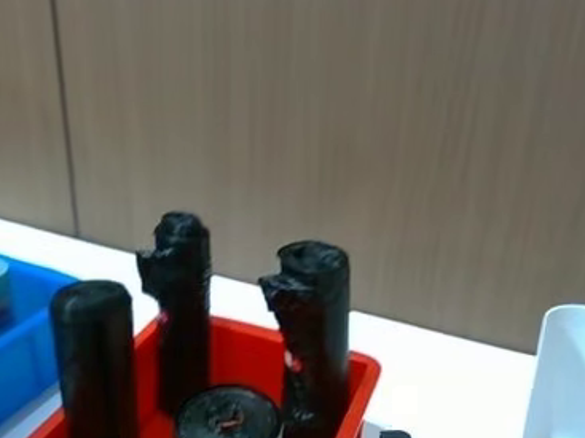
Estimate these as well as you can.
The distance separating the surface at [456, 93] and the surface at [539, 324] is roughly 22.3 cm.
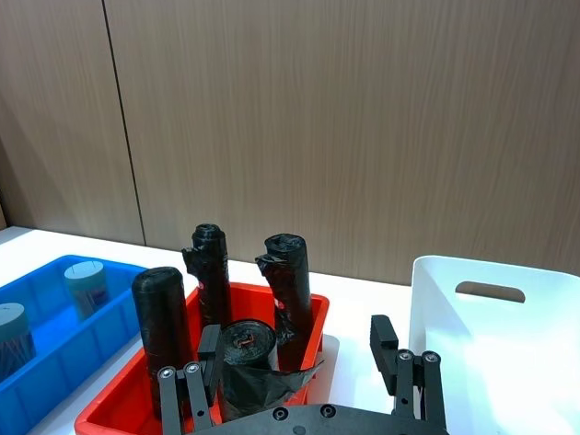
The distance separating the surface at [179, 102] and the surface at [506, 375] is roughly 62.1 cm.
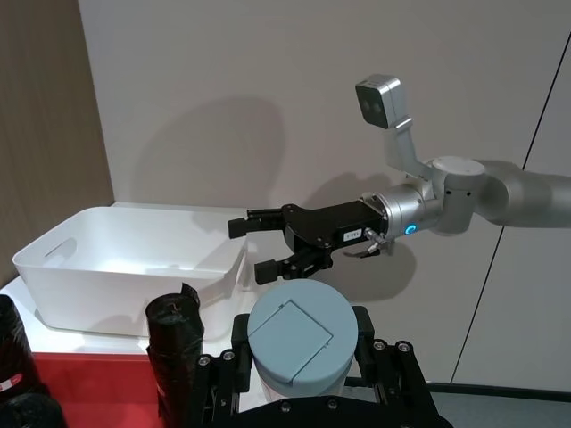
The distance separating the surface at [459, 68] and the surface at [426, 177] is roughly 52.3 cm.
